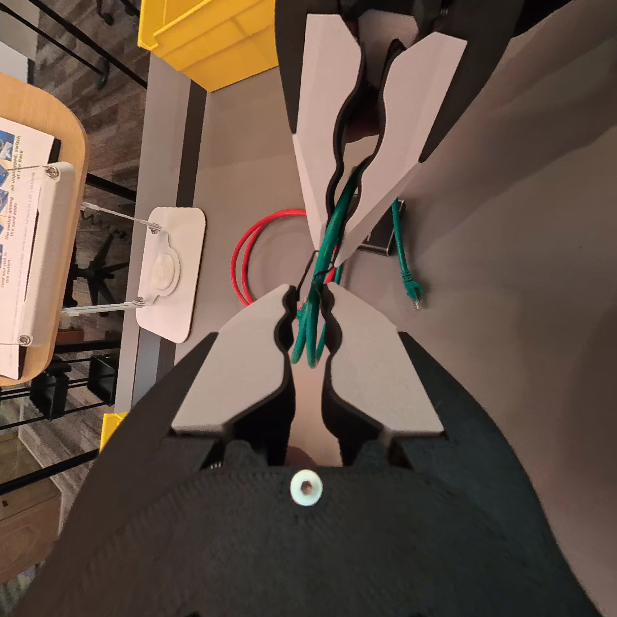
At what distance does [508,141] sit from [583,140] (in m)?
0.047

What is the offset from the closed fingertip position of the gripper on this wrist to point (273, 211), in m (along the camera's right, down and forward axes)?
(-0.047, -0.119, 0.204)

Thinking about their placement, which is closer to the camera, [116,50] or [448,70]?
[448,70]

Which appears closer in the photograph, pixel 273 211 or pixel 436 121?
pixel 436 121

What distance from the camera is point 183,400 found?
0.069 meters

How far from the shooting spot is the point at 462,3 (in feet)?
0.306

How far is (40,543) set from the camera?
7.382 ft

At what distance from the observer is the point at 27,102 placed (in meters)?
0.267

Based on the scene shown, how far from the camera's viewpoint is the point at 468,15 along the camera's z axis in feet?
0.310

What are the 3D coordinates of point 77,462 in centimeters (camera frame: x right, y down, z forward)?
(-123.7, 82.6, 138.5)

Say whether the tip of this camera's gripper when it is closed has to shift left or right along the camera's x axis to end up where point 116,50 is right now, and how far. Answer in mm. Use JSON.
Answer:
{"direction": "left", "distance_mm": 1556}

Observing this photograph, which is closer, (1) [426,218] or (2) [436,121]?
(2) [436,121]

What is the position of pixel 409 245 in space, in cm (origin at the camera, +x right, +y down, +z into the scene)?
(10.1, -6.4, 26.0)

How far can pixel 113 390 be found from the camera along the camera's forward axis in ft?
5.799

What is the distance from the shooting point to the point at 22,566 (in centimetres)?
217.3

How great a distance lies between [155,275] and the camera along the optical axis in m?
0.461

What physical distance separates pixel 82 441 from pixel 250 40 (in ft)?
9.884

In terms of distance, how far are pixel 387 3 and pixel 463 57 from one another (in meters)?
0.039

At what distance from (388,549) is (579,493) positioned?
0.262 meters

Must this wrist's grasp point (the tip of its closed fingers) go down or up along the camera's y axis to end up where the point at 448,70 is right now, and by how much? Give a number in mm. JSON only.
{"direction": "up", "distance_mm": 83}

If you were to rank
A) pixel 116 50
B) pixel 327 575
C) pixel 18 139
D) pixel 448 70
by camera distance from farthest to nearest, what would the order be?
pixel 116 50, pixel 18 139, pixel 448 70, pixel 327 575

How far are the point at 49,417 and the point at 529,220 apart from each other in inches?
87.46

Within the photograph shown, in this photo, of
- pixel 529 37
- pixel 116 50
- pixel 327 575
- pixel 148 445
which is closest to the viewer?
pixel 327 575

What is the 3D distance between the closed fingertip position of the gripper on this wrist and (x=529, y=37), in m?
0.293

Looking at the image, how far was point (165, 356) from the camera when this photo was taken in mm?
461

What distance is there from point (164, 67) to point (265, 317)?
25.46 inches

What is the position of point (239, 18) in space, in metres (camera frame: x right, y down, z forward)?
(-0.076, -0.318, 0.284)
